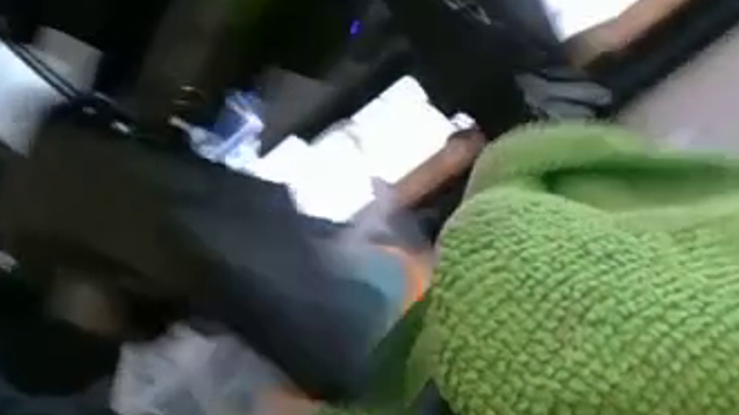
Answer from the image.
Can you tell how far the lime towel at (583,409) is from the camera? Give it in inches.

The depth is 3 inches.

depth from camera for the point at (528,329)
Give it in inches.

Roughly 3 inches.

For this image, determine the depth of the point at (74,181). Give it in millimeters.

It's about 143 millimeters away.

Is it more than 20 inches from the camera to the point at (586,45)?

Yes.

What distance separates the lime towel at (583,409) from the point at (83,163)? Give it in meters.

0.11 meters or so.

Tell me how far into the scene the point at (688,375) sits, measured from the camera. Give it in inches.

Close to 3 inches.

